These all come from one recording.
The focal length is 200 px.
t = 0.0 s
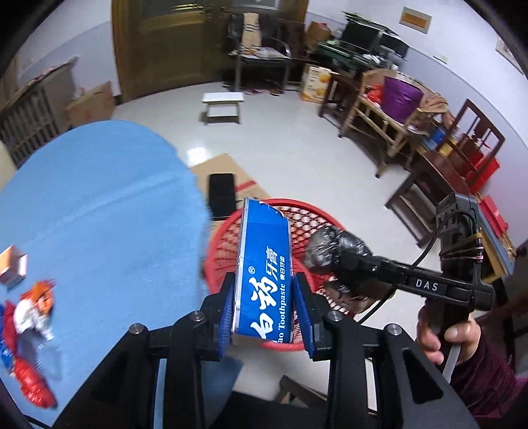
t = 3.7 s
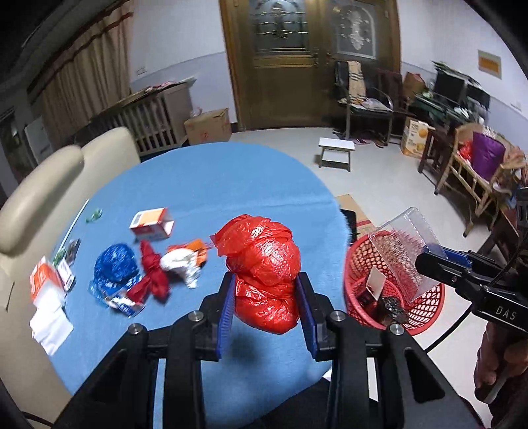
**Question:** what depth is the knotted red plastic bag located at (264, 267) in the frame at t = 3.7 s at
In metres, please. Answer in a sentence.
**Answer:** The distance between the camera and the knotted red plastic bag located at (264, 267) in the frame at t = 3.7 s comes out to 0.107 metres.

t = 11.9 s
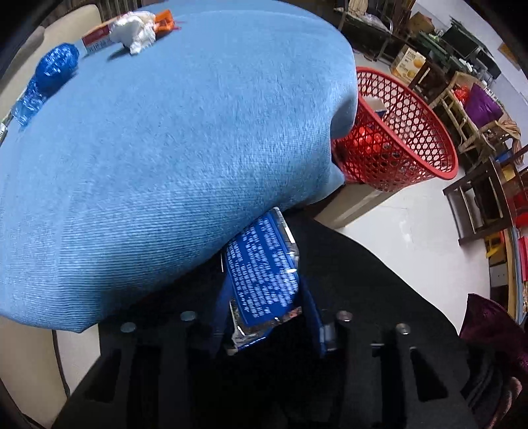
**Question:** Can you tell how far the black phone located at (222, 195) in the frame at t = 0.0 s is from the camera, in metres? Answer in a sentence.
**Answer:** The black phone located at (222, 195) in the frame at t = 0.0 s sits 0.483 metres from the camera.

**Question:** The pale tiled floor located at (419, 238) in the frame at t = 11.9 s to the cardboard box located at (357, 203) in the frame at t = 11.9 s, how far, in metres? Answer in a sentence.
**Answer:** A straight line from the pale tiled floor located at (419, 238) in the frame at t = 11.9 s to the cardboard box located at (357, 203) in the frame at t = 11.9 s would be 0.671 metres long.

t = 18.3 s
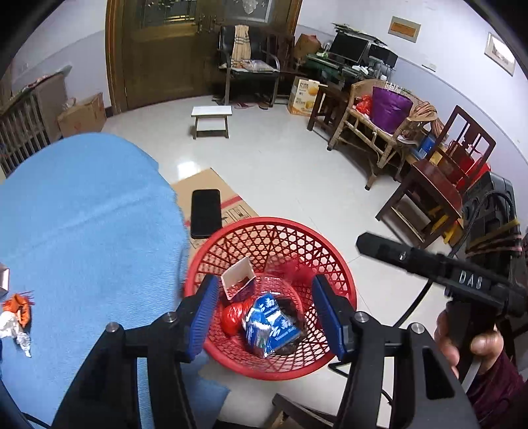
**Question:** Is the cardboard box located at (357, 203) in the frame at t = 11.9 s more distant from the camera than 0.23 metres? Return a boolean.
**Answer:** True

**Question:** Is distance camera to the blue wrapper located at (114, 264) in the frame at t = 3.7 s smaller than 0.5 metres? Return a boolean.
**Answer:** True

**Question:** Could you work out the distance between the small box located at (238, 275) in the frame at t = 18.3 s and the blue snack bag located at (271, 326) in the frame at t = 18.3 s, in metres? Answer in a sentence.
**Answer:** A string stretched from the small box located at (238, 275) in the frame at t = 18.3 s to the blue snack bag located at (271, 326) in the frame at t = 18.3 s would measure 0.096 metres.

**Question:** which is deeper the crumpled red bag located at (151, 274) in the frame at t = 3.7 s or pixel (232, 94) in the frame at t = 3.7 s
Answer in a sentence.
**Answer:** In terms of distance to the camera, between the crumpled red bag located at (151, 274) in the frame at t = 3.7 s and pixel (232, 94) in the frame at t = 3.7 s the larger belongs to pixel (232, 94) in the frame at t = 3.7 s.

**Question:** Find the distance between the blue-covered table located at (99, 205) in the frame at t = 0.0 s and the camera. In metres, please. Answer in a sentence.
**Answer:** Relative to the camera, the blue-covered table located at (99, 205) in the frame at t = 0.0 s sits at a depth of 0.238 metres.

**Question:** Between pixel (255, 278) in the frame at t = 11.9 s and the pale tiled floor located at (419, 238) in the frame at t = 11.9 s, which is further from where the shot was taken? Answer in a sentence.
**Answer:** Between pixel (255, 278) in the frame at t = 11.9 s and the pale tiled floor located at (419, 238) in the frame at t = 11.9 s, the one that lies farther from the camera is the pale tiled floor located at (419, 238) in the frame at t = 11.9 s.

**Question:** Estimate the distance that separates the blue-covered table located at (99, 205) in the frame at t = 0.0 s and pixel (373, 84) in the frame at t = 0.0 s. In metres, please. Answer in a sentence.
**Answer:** The Euclidean distance from the blue-covered table located at (99, 205) in the frame at t = 0.0 s to pixel (373, 84) in the frame at t = 0.0 s measures 1.760 metres.

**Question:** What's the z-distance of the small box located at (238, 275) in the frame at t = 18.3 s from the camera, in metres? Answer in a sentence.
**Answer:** The small box located at (238, 275) in the frame at t = 18.3 s has a depth from the camera of 0.315 metres.

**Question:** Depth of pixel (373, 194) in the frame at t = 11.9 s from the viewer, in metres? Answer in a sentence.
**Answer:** From the lens, pixel (373, 194) in the frame at t = 11.9 s is about 0.402 metres away.

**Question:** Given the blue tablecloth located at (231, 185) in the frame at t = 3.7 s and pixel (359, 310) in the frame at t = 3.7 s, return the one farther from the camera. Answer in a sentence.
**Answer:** Looking at the blue tablecloth located at (231, 185) in the frame at t = 3.7 s and pixel (359, 310) in the frame at t = 3.7 s, the one further back is the blue tablecloth located at (231, 185) in the frame at t = 3.7 s.

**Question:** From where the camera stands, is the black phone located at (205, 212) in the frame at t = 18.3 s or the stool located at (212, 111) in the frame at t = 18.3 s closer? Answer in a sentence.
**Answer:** Weighing the black phone located at (205, 212) in the frame at t = 18.3 s against the stool located at (212, 111) in the frame at t = 18.3 s for camera distance, the nearer is the black phone.

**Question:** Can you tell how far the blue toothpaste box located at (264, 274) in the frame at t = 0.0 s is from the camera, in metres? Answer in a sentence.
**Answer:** The camera sees the blue toothpaste box located at (264, 274) in the frame at t = 0.0 s at a depth of 0.108 metres.

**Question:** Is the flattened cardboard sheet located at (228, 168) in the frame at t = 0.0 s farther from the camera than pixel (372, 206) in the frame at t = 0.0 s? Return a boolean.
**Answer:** False

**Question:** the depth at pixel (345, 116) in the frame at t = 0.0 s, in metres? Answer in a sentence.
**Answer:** In camera coordinates, pixel (345, 116) in the frame at t = 0.0 s has a depth of 1.489 metres.

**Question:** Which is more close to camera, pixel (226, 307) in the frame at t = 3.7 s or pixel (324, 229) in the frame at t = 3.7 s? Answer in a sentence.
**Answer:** Looking at pixel (226, 307) in the frame at t = 3.7 s and pixel (324, 229) in the frame at t = 3.7 s, the camera sits closer to pixel (226, 307) in the frame at t = 3.7 s.

